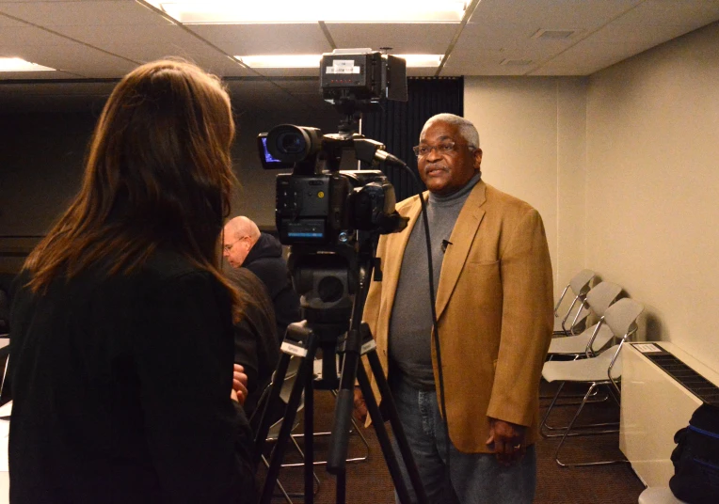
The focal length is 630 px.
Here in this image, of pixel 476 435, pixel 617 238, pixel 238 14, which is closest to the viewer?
pixel 476 435

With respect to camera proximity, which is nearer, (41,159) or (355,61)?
(355,61)

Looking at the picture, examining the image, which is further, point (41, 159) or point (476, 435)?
point (41, 159)

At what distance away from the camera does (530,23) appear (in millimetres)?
3400

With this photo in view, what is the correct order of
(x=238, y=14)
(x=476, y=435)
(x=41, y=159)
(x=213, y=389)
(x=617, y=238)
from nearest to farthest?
1. (x=213, y=389)
2. (x=476, y=435)
3. (x=238, y=14)
4. (x=617, y=238)
5. (x=41, y=159)

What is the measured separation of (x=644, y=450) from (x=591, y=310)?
1.75 m

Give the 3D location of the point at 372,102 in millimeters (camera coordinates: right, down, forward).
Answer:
(28, -331, 1396)

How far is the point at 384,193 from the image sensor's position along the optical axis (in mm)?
1275

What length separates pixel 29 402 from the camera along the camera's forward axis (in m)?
0.89

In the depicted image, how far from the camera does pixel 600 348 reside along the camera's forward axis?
4312 millimetres

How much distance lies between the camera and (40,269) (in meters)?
0.90

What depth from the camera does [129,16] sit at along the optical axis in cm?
328

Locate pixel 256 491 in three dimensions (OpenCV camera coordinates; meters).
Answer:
(-0.16, 0.38, 1.00)

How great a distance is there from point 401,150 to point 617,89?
1.81 metres

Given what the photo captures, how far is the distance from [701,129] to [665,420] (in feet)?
4.96

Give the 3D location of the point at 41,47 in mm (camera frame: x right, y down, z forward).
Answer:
(-2084, -1343, 4156)

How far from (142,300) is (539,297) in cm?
122

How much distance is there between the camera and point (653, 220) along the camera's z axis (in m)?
3.92

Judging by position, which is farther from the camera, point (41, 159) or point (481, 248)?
point (41, 159)

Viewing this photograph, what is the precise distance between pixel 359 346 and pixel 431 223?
86 cm

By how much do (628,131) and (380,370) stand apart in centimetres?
370

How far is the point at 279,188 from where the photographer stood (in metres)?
1.24

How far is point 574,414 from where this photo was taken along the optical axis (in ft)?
14.4
